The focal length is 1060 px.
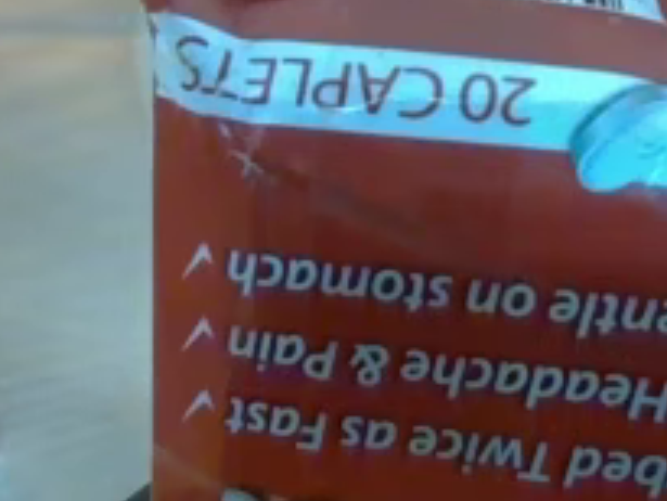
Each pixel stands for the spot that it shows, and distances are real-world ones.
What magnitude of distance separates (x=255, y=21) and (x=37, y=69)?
0.774 ft

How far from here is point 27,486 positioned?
0.320 metres

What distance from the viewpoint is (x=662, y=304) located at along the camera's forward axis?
0.061m

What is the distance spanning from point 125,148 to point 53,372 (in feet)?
0.214

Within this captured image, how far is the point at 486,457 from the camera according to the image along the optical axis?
0.067m

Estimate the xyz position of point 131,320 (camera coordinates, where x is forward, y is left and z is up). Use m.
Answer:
(0.308, 0.053, -0.018)

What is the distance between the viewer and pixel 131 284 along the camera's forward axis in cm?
30.5

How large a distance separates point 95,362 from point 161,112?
0.251m

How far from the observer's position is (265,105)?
0.065 metres

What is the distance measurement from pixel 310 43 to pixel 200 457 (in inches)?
1.11

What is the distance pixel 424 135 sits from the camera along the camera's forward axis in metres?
0.063

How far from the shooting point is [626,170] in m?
0.060

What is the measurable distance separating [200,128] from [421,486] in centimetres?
2.6

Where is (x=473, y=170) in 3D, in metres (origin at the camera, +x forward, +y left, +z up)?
(0.062, -0.008, 0.005)

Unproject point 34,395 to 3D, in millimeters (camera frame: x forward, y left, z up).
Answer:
(313, 79, -38)

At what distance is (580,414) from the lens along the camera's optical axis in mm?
64

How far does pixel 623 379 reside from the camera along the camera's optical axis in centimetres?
6.3
